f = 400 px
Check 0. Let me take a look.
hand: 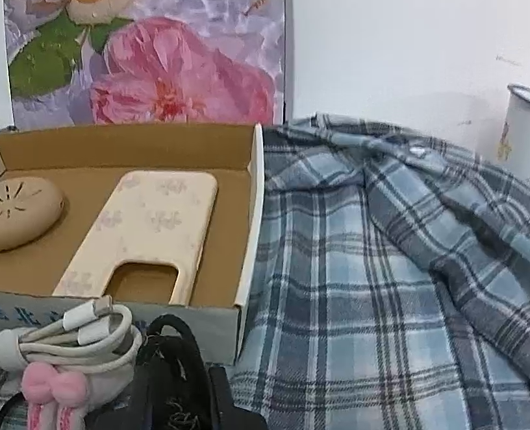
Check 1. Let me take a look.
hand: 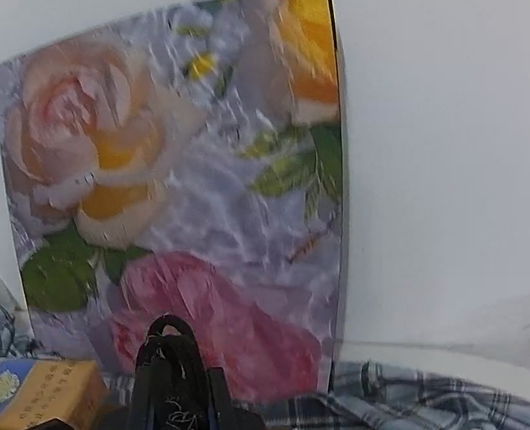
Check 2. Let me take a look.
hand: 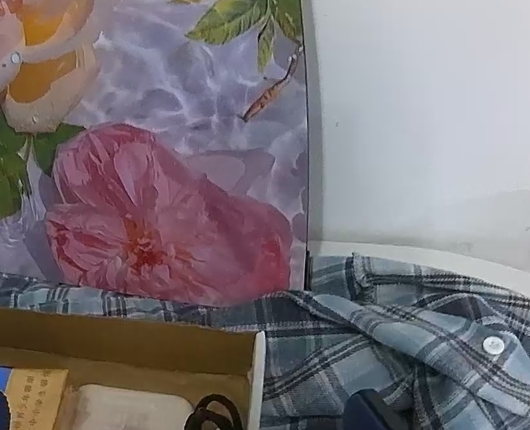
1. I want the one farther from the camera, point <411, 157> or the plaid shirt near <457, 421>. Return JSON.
{"answer": "point <411, 157>"}
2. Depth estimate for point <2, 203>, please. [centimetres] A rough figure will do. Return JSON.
{"answer_cm": 26}
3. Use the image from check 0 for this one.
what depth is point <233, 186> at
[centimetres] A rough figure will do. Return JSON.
{"answer_cm": 29}
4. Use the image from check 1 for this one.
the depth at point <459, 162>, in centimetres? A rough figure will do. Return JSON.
{"answer_cm": 27}
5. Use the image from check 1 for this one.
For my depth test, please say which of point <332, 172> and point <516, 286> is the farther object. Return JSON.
{"answer": "point <516, 286>"}
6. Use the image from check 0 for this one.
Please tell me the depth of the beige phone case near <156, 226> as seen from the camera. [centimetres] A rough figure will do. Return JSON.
{"answer_cm": 23}
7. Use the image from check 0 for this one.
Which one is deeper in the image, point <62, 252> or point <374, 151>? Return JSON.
{"answer": "point <374, 151>"}
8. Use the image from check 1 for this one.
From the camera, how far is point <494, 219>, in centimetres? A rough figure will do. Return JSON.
{"answer_cm": 28}
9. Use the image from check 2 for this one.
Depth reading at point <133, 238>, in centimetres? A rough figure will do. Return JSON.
{"answer_cm": 24}
